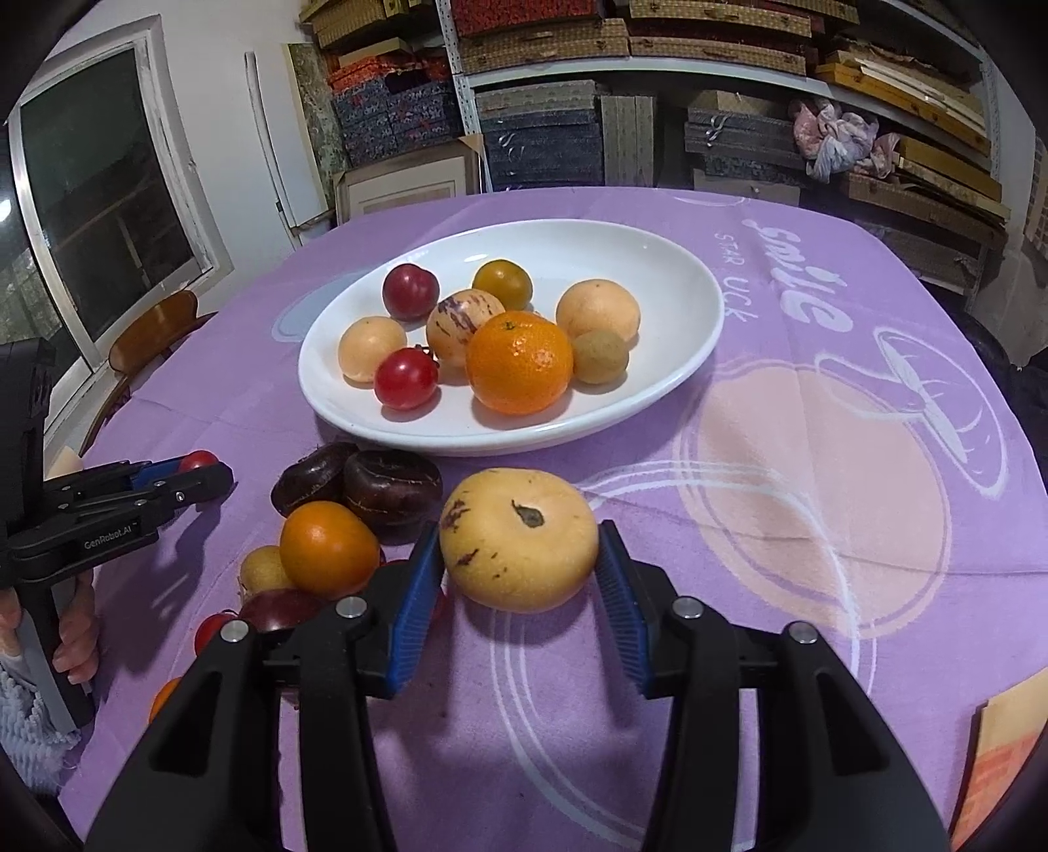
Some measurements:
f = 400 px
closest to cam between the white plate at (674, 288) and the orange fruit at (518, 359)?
the orange fruit

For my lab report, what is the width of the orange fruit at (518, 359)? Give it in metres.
0.046 m

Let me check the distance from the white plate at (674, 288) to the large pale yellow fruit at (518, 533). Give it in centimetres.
20.1 cm

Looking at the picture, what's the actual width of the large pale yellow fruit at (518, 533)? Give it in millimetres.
44 mm

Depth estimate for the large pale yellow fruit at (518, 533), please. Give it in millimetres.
102 mm

